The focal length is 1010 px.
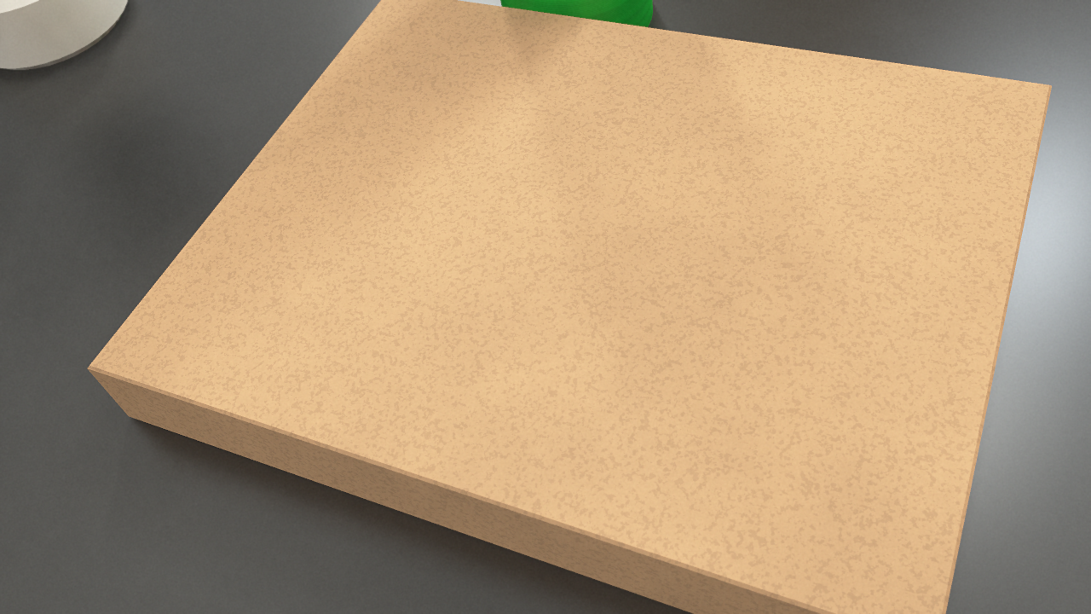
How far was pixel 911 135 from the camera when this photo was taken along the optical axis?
30.6cm

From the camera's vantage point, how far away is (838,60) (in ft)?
1.086

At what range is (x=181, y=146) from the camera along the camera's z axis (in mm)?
396

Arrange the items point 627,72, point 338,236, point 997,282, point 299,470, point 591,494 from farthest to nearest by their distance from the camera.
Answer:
point 627,72, point 338,236, point 299,470, point 997,282, point 591,494

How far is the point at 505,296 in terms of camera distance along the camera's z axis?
29.0cm

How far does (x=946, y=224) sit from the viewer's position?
28.3cm

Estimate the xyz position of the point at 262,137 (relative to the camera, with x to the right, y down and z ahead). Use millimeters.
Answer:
(-109, -65, 392)

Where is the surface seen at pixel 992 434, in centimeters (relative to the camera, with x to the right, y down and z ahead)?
(12.0, 3.4, 27.2)

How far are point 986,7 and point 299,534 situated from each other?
308 millimetres

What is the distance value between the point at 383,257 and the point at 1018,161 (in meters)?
0.188

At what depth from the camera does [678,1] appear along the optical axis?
408 millimetres

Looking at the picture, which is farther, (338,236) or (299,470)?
(338,236)

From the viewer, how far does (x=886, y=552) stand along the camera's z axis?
0.228m

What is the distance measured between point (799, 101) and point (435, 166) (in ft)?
0.387

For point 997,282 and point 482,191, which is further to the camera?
point 482,191

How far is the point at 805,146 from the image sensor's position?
0.309m

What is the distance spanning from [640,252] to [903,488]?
0.098 m

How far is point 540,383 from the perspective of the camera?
0.884 ft

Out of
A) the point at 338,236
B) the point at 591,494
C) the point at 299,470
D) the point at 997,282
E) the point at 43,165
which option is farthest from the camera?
the point at 43,165

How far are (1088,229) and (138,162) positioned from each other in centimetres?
33.6

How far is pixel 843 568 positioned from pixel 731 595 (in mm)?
26

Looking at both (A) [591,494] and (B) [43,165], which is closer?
(A) [591,494]

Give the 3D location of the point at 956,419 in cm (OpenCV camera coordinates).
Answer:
(10.0, 2.7, 24.6)
